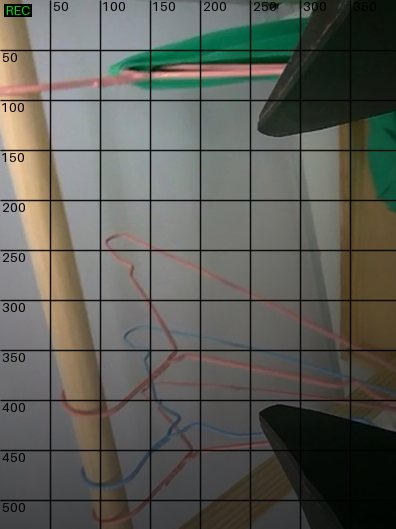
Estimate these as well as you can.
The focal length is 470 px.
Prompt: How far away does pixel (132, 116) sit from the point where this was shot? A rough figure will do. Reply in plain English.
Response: It's roughly 669 mm from the lens.

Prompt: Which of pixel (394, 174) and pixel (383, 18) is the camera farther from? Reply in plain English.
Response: My answer is pixel (394, 174).

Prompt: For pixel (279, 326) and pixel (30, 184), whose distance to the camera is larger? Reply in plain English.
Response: Pixel (279, 326) sits farther back.

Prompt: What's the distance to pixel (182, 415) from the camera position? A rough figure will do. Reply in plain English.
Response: 740 mm from the camera.

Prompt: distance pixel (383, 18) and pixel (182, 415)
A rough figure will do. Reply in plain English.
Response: Somewhere around 718 mm.

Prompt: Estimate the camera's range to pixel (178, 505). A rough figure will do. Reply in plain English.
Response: Depth: 738 mm.

